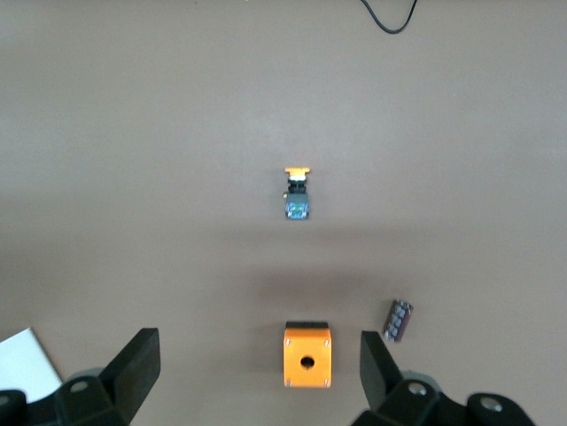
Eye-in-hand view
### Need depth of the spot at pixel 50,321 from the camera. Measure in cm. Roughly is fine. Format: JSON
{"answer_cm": 61}

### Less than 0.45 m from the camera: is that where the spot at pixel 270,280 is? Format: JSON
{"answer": false}

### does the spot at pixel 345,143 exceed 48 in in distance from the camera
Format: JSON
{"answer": false}

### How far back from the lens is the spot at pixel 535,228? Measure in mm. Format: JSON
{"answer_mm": 544}

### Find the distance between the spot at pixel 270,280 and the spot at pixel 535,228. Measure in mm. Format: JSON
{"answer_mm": 436}

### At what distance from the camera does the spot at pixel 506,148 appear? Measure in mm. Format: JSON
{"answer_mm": 532}

